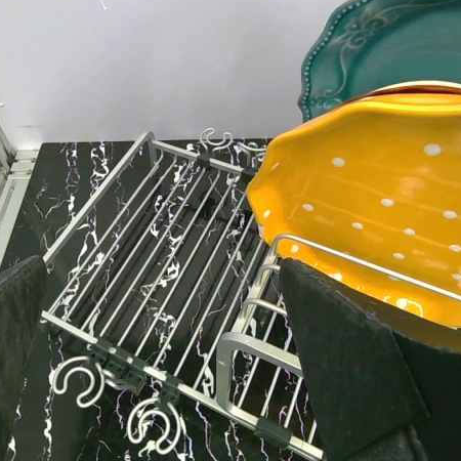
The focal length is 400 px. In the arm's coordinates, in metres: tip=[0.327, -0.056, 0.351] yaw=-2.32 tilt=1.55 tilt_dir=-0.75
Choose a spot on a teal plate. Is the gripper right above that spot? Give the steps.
Teal plate: pixel (423, 25)
Going straight down, the gripper lands at: (188, 444)
Gap right in the image ≈ 0.172 m
Gap up in the image ≈ 0.190 m
Image right, in the arm's axes = (cos(yaw), sin(yaw)) = (cos(-2.32), sin(-2.32)) = (-0.681, -0.732)
Image up, in the arm's axes = (-sin(yaw), cos(yaw)) = (0.732, -0.681)
Move = gap right × image right + gap up × image up = 0.172 × (-0.681, -0.732) + 0.190 × (0.732, -0.681) = (0.022, -0.255) m
New position = tip + move = (0.327, -0.056) + (0.022, -0.255) = (0.349, -0.311) m
Distance to move = √(0.022² + (-0.255)²) = 0.256 m
Lined up (within 0.02 m)? 0.256 ≥ 0.02, so no
